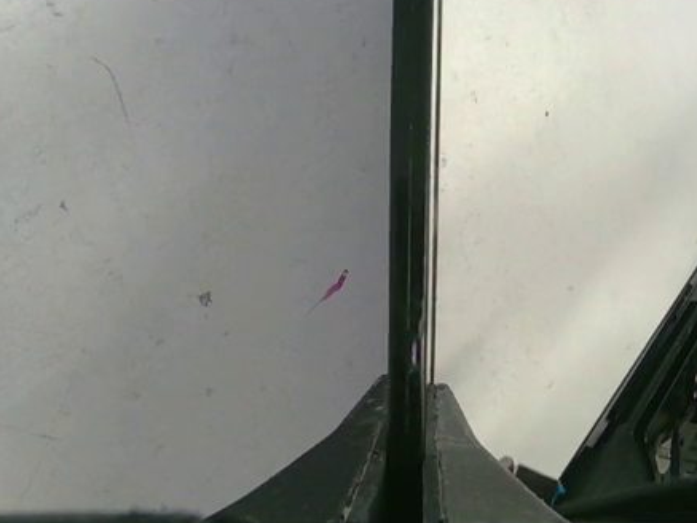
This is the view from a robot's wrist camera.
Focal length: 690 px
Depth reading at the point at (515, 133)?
roughly 350 mm
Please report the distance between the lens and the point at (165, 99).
roughly 227 mm
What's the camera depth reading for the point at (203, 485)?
roughly 238 mm
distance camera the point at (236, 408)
roughly 246 mm
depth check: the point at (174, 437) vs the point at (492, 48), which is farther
the point at (492, 48)
